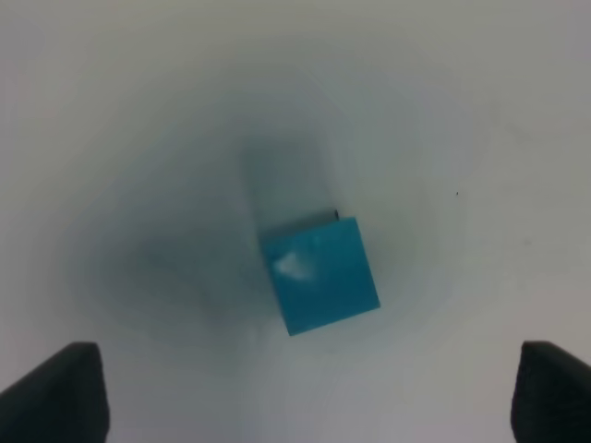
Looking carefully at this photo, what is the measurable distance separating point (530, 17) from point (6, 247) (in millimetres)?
272

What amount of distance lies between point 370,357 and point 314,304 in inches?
2.39

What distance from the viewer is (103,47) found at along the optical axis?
260 millimetres

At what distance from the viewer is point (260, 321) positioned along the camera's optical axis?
268 millimetres

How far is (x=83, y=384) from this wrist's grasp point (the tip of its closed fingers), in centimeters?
4.8

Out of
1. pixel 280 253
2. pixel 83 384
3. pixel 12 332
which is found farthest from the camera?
pixel 12 332

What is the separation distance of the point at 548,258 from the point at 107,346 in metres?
0.218

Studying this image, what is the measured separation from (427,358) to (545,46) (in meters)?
0.165

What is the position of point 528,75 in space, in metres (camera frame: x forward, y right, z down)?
(0.279, 0.113, -0.074)

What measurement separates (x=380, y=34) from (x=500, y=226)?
4.35 inches

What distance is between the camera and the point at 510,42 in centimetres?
27.8

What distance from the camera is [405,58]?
0.274 meters

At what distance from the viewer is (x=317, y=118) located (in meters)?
0.270

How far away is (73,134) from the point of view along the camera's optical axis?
259mm

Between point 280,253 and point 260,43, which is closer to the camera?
point 280,253

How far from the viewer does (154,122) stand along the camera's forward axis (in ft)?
0.861

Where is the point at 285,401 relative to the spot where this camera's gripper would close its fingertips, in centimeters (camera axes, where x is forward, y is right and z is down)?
(14.6, -1.1, 5.5)

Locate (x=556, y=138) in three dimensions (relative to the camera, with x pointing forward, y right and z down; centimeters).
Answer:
(28.1, 12.7, -4.3)

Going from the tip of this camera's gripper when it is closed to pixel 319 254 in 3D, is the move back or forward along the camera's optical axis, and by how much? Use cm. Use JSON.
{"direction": "forward", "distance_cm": 10.6}

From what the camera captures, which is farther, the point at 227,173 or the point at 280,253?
the point at 227,173

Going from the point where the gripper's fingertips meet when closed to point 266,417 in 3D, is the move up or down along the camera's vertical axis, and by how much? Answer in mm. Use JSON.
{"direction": "down", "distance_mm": 62}

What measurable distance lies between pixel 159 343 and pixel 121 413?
36mm

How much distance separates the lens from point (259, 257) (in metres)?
0.268

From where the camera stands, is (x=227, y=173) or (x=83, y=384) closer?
(x=83, y=384)

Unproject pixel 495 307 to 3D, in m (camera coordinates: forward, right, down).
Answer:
(0.279, 0.096, 0.041)

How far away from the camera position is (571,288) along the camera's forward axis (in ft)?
0.926

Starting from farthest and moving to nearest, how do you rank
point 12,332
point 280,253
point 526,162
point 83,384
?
1. point 526,162
2. point 12,332
3. point 280,253
4. point 83,384
